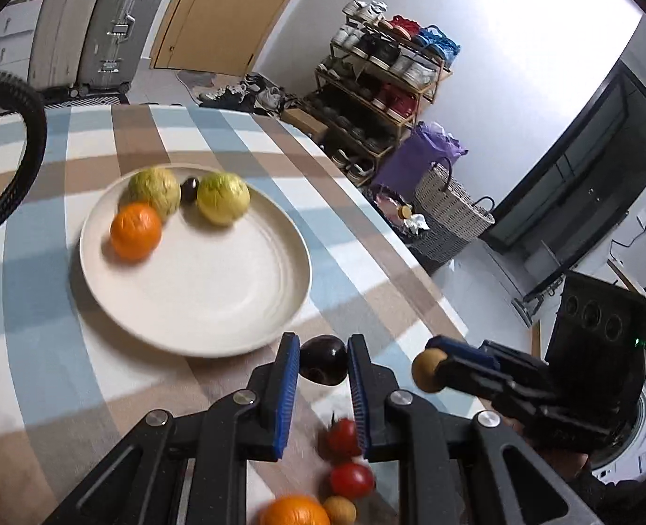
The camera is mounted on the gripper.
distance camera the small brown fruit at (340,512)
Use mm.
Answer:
Somewhere near 145mm.
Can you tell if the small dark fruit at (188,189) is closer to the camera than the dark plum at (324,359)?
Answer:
No.
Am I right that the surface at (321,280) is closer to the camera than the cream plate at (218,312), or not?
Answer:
No.
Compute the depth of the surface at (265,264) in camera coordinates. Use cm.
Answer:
Somewhere near 29.2cm.
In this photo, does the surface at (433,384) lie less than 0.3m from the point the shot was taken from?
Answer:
Yes.
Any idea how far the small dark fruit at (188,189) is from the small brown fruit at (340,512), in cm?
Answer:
Somewhere around 32.1cm.
